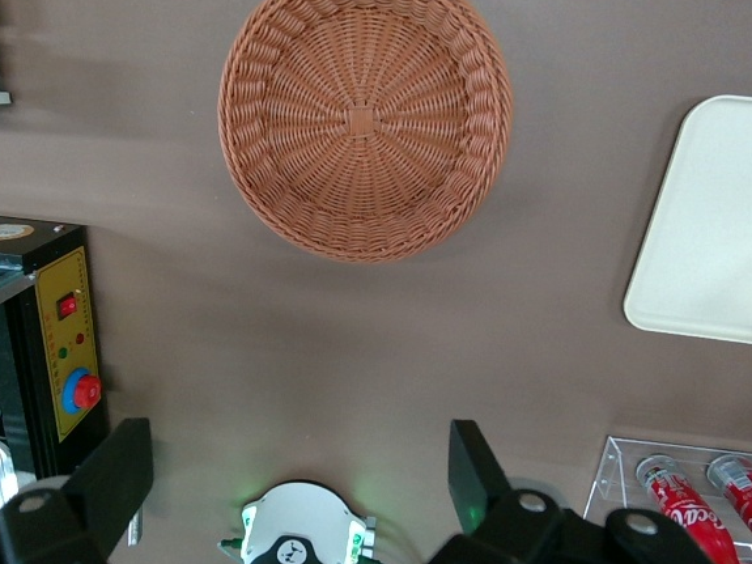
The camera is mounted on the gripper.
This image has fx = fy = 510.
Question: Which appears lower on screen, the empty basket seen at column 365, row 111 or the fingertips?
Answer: the fingertips

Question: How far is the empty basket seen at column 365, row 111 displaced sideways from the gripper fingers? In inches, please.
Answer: 1.6 inches right

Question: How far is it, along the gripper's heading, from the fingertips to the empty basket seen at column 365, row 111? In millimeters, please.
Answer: 410 millimeters

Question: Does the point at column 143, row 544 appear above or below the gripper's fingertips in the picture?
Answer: below

